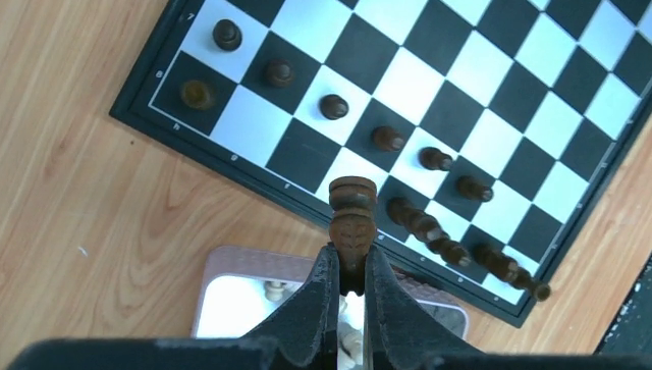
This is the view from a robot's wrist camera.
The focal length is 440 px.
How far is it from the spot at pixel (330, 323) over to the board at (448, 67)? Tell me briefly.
Looks like 23.3 centimeters.
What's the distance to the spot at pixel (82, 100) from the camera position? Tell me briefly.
I'd say 26.4 centimeters.
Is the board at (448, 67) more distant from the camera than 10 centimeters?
Yes.
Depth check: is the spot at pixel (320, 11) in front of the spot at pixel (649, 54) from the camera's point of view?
Yes.
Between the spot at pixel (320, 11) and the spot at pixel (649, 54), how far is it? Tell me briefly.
approx 24.3 centimeters
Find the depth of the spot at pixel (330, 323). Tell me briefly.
It's roughly 8.4 centimeters from the lens.
